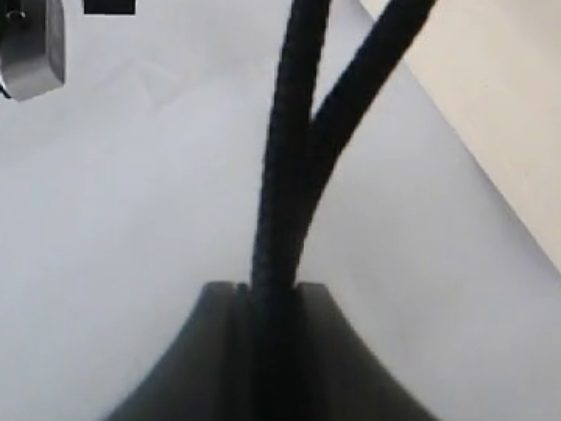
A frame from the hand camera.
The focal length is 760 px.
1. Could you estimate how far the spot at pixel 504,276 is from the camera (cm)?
Around 52.2 centimeters.
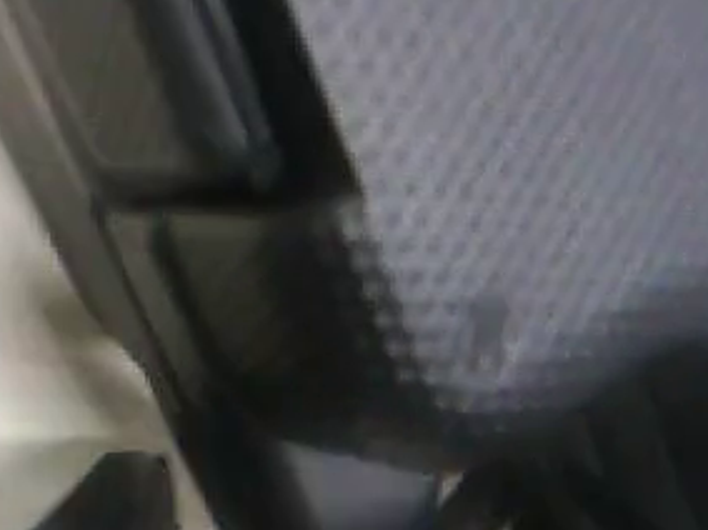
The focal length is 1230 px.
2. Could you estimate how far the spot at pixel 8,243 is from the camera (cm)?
Around 12.8 centimeters.
